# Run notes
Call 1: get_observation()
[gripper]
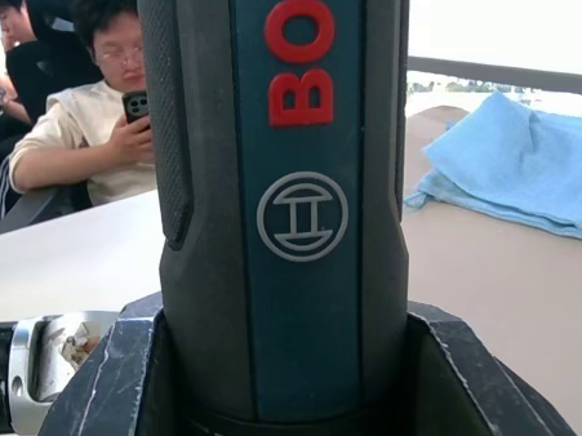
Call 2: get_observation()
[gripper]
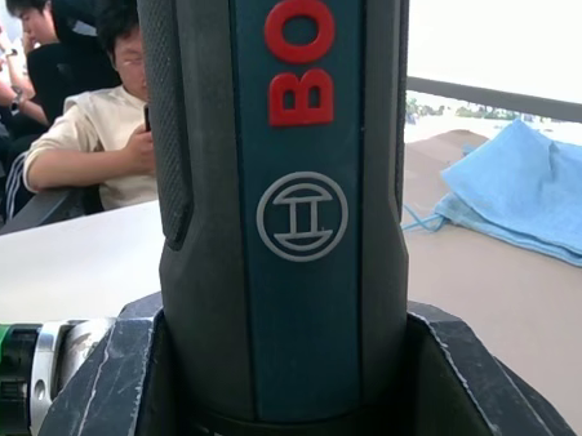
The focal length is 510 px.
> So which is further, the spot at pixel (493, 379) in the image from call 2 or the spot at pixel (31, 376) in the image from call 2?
spot at pixel (31, 376) in the image from call 2
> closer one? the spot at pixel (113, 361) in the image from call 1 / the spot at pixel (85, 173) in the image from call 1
spot at pixel (113, 361) in the image from call 1
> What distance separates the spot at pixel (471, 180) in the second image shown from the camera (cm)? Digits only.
57
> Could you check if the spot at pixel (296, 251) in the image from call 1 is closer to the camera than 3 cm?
No.
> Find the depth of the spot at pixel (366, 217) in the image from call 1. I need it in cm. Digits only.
7
